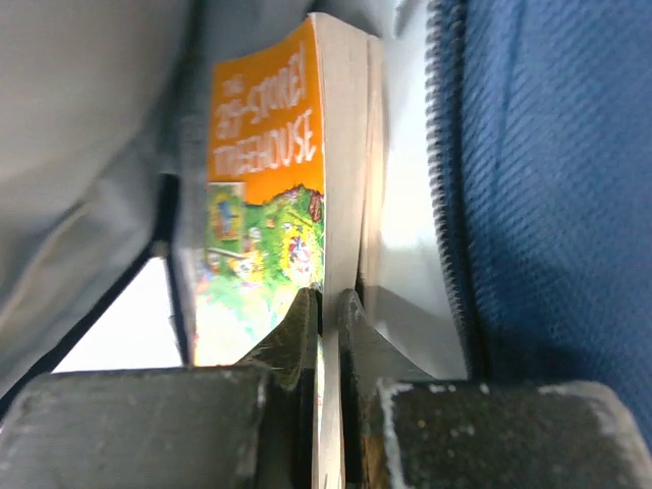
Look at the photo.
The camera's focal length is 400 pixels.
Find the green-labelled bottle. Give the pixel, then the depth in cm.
No green-labelled bottle visible

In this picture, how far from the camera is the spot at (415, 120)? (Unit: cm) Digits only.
11.9

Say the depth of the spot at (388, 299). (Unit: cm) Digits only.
13.9

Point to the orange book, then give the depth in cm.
(265, 153), 15.3 cm

